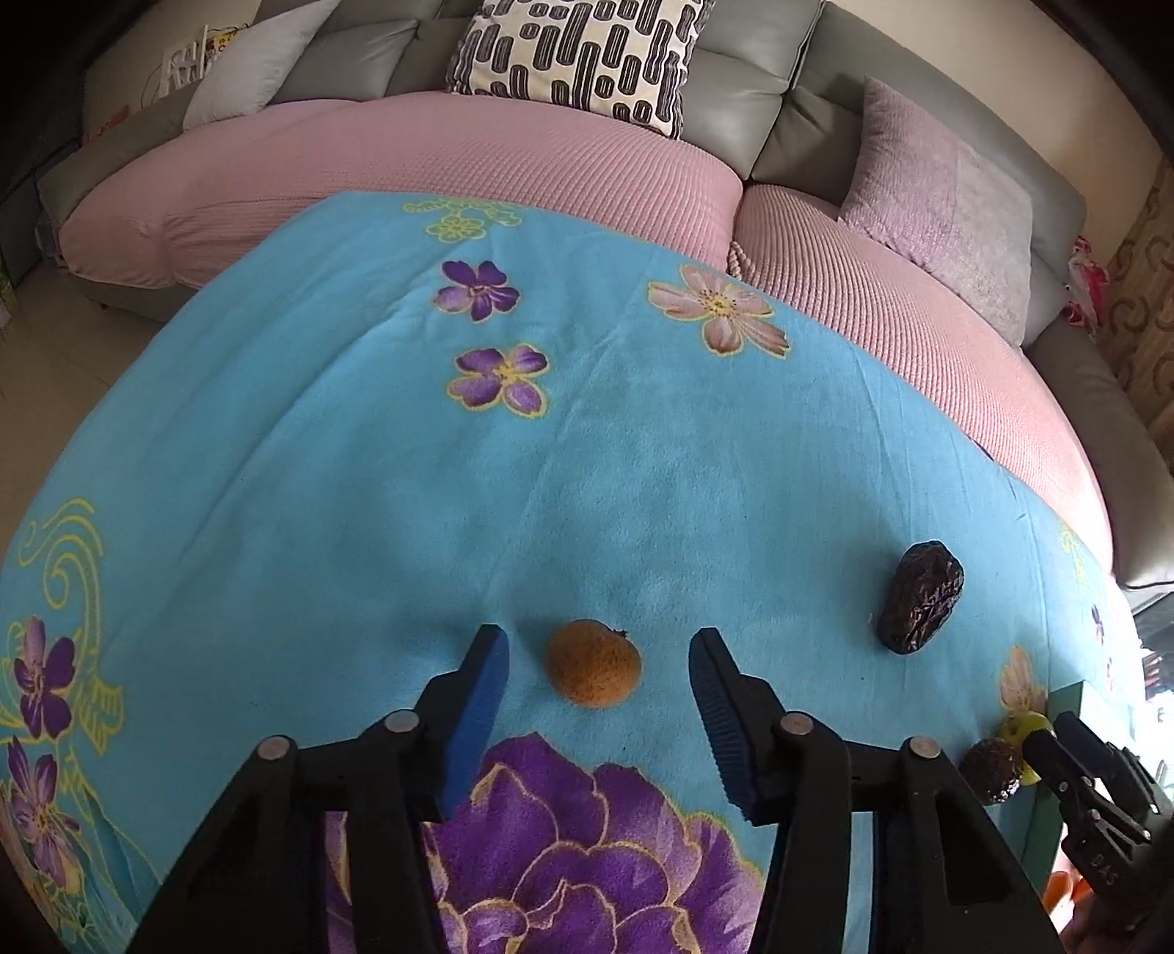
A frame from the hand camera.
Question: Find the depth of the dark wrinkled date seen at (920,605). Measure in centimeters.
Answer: Roughly 15.0cm.

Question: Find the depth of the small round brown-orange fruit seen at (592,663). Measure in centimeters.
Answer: Roughly 11.4cm.

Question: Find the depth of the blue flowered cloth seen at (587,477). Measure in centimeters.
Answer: Roughly 16.0cm.

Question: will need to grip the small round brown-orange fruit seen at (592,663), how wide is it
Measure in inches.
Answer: Around 1.1in across.

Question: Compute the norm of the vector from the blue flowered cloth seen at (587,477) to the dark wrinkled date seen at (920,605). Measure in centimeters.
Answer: I get 14.8cm.

